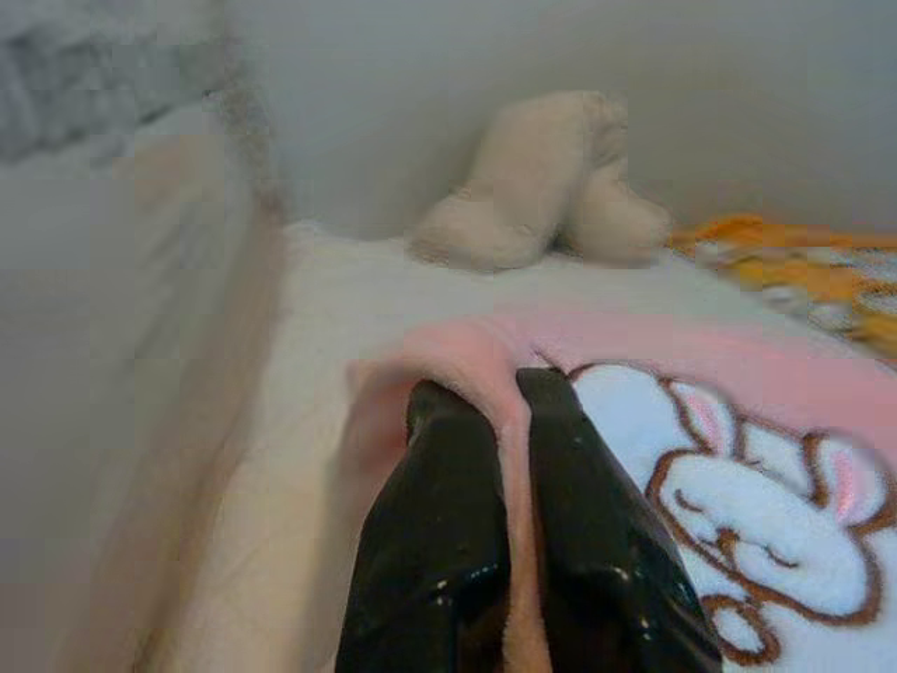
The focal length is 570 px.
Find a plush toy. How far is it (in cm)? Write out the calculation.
Pixel: (538, 177)
Opposite edges: (533, 98), (542, 256)
Size in the image = sqrt((542 - 533)^2 + (256 - 98)^2) = 158 px
Physical size: about 28.6 cm
Distance = focal length * physical size / size in the image = 570 * 28.6 / 158 = 103.2 cm
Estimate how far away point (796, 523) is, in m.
0.107
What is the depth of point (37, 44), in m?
0.308
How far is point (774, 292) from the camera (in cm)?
100.8
